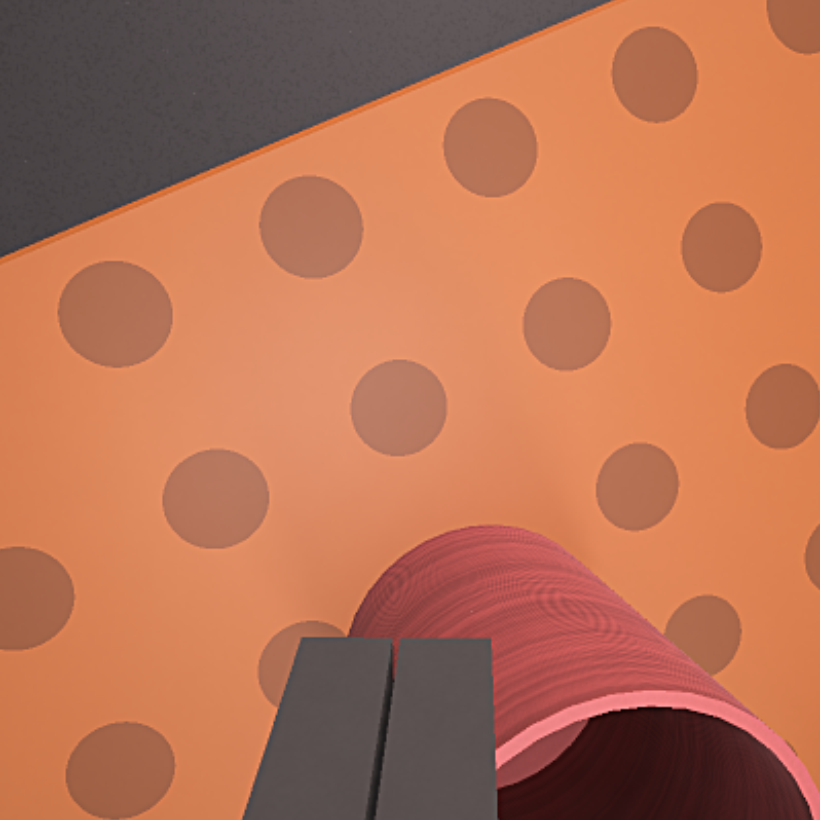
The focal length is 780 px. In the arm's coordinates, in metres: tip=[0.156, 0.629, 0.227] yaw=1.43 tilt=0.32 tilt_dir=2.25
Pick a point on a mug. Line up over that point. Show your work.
Mug: at (623, 775)
Spot straight below the gripper: (340, 471)
Gap right in the image ≈ 0.080 m
Gap up in the image ≈ -0.087 m
Image right, in the arm's axes = (cos(yaw), sin(yaw)) = (cos(1.43), sin(1.43)) = (0.140, 0.990)
Image up, in the arm's axes = (-sin(yaw), cos(yaw)) = (-0.990, 0.140)
Move = gap right * image right + gap up * image up = 0.080 * (0.140, 0.990) + (-0.087) * (-0.990, 0.140) = (0.097, 0.067) m
Goal = tip + move = (0.156, 0.629) + (0.097, 0.067) = (0.253, 0.696) m
Distance to move = sqrt(0.097^2 + 0.067^2) = 0.118 m
Lined up to begin with (within 0.02 m)? 0.118 >= 0.02, so no
